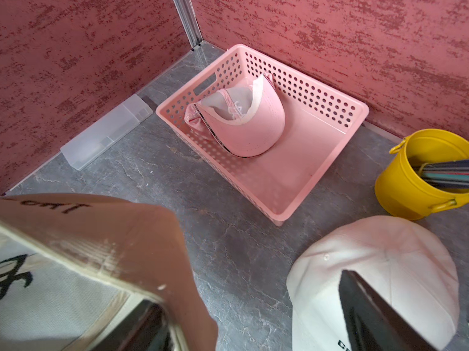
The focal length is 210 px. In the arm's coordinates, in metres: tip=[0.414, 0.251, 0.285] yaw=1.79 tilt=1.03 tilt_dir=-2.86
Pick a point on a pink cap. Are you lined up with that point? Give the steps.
Pink cap: at (256, 126)
Going straight down, the gripper lands at: (278, 299)
Offset right in the image ≈ -0.036 m
Offset up in the image ≈ 0.302 m
Image right, in the arm's axes = (cos(yaw), sin(yaw)) = (cos(1.79), sin(1.79)) = (-0.217, 0.976)
Image up, in the arm's axes = (-sin(yaw), cos(yaw)) = (-0.976, -0.217)
Move = offset right × image right + offset up × image up = -0.036 × (-0.217, 0.976) + 0.302 × (-0.976, -0.217) = (-0.287, -0.101) m
New position = tip + move = (0.414, 0.251) + (-0.287, -0.101) = (0.127, 0.150) m
Distance to move = √((-0.287)² + (-0.101)²) = 0.304 m
Lined up (within 0.02 m)? 0.304 ≥ 0.02, so no
